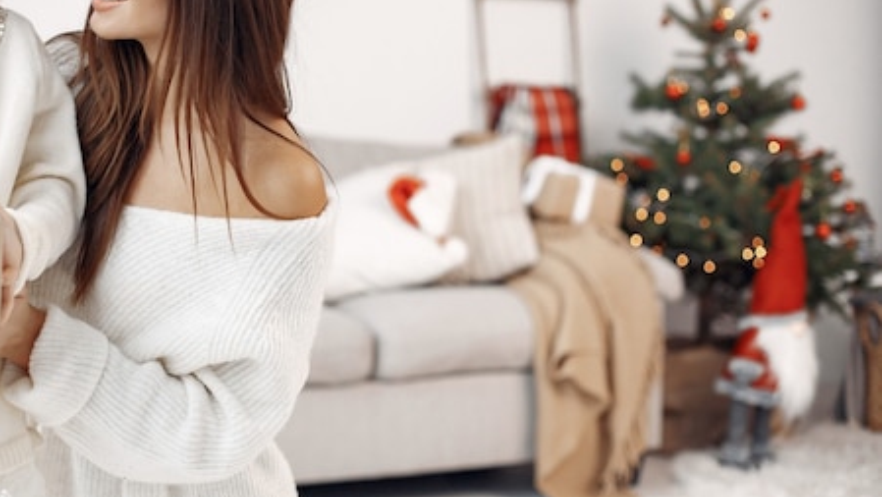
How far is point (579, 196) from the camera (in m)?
4.070
